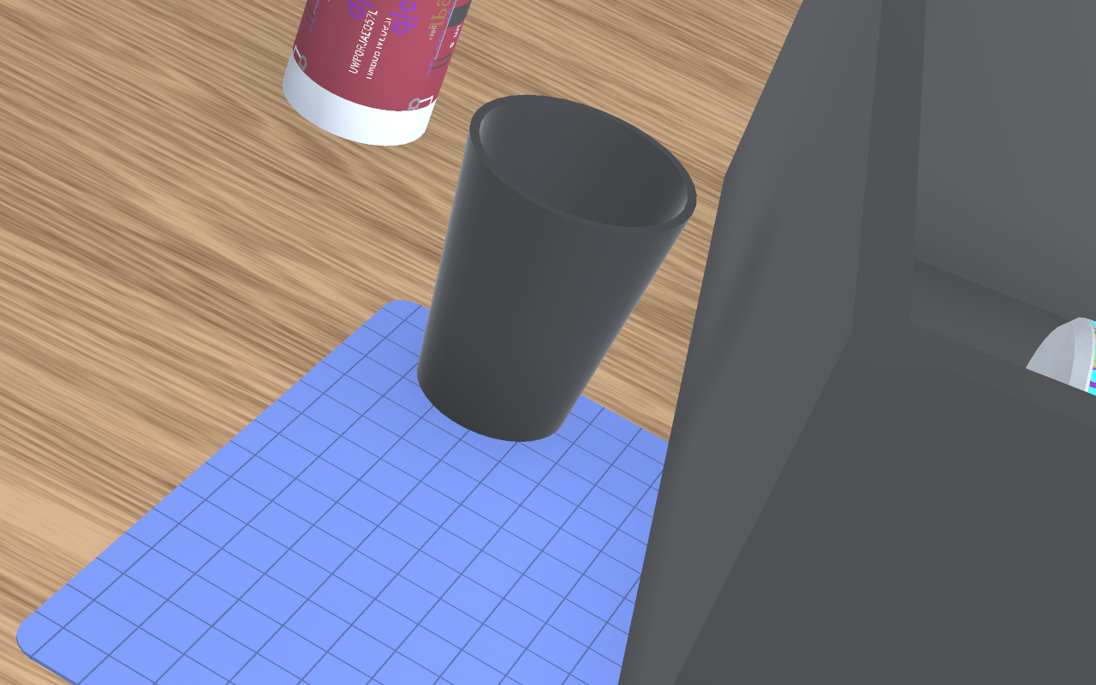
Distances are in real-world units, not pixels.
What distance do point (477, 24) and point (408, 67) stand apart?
0.418ft

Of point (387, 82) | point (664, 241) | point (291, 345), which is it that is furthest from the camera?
point (387, 82)

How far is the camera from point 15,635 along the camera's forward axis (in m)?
0.554

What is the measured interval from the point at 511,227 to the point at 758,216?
10.4 cm

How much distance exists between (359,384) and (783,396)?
199 millimetres

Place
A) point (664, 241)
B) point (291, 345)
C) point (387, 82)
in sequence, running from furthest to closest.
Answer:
1. point (387, 82)
2. point (291, 345)
3. point (664, 241)

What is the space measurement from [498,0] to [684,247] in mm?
172

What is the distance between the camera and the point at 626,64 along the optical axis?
0.925 m

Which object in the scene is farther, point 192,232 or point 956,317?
point 956,317

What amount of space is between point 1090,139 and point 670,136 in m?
0.163

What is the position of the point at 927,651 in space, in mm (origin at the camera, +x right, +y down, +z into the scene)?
(85, 69, 501)

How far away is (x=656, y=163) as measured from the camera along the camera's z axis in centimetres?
68.2

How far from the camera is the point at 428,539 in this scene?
63.6 cm

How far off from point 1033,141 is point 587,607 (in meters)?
0.298

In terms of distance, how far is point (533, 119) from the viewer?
0.683 m

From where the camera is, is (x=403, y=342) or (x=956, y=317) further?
(x=956, y=317)

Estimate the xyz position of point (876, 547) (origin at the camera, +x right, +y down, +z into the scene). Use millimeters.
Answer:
(72, 45, 489)

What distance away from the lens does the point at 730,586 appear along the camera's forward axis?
1.642 ft

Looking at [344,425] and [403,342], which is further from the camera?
[403,342]

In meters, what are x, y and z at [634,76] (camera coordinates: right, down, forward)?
(0.035, -0.109, 0.919)

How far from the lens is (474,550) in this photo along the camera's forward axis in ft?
2.098

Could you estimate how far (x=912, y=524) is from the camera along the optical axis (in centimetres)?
48.4

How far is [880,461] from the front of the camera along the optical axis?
1.565ft
